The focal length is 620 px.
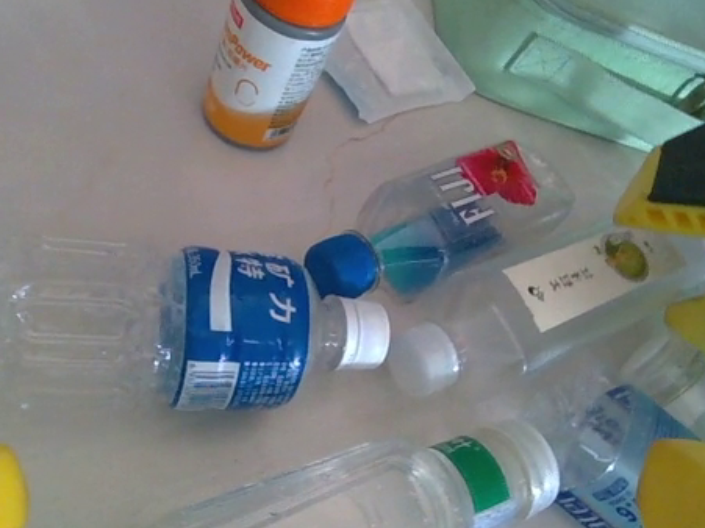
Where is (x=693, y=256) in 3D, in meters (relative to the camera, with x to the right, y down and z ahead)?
(0.189, -0.004, 0.349)

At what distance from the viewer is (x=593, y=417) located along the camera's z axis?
0.279m

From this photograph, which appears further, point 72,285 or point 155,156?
point 155,156

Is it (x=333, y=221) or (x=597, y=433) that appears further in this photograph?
(x=333, y=221)

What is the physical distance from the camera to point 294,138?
35.2 cm

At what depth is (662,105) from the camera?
1.362ft

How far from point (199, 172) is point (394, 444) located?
169 mm

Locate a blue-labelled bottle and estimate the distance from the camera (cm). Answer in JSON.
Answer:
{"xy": [180, 328], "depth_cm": 21.0}

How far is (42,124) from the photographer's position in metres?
0.291

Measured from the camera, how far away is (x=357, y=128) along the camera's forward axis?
1.230ft

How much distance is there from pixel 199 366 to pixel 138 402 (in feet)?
0.196

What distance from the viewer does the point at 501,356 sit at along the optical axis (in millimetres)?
305

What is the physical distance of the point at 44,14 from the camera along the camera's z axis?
12.71 inches

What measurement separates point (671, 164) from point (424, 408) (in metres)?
0.158

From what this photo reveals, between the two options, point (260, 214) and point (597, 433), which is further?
point (260, 214)

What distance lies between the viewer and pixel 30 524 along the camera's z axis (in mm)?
215

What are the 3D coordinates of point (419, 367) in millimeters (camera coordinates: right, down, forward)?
(29, 45, 271)

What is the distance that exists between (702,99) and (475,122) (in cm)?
15.6
